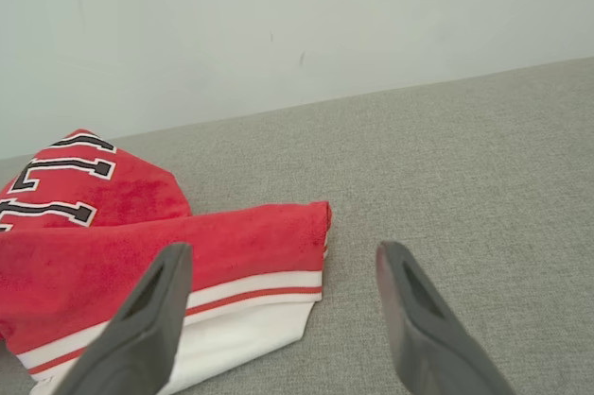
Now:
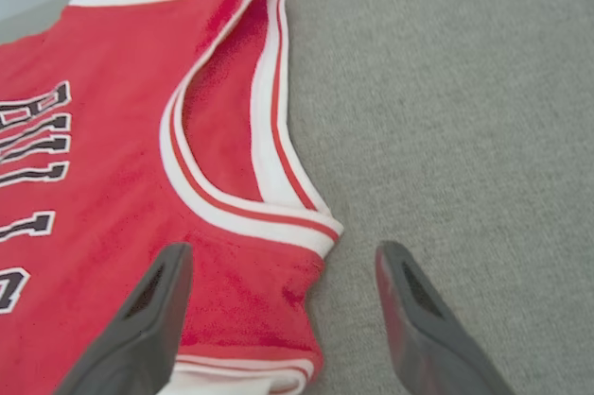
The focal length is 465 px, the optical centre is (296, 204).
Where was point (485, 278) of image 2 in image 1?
out of view
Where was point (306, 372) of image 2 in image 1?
out of view
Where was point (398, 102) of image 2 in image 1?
[527, 246]
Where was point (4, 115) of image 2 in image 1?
hidden
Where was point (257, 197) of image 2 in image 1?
hidden
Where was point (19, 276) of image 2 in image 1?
hidden
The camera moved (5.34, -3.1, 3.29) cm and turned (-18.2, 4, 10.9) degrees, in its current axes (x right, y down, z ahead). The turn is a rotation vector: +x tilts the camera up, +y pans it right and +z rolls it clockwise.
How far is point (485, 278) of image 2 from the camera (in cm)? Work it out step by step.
Same point in image 1: out of view, so can't triangulate
Estimated depth ~ 16.8 cm
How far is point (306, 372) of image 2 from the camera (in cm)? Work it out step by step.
Same point in image 1: out of view, so can't triangulate
Estimated depth ~ 15.7 cm
